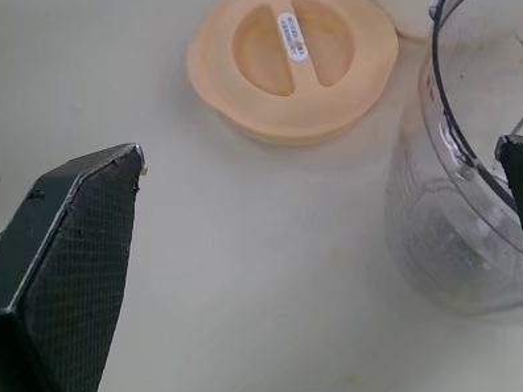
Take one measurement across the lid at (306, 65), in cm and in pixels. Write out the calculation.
True size ≈ 11.3 cm
Opposite edges: (225, 1), (364, 112)
Apparent size = sqrt((364 - 225)^2 + (112 - 1)^2) = 178 px
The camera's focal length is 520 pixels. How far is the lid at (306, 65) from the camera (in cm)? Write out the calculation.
Depth = focal length * true size / apparent size = 520 * 11.3 / 178 = 33.0 cm
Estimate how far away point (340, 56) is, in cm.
33.3
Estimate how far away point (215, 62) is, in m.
0.317
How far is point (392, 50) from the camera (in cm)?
32.6
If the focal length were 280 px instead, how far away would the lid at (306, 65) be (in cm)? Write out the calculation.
Depth = focal length * true size / apparent size = 280 * 11.3 / 178 = 17.8 cm
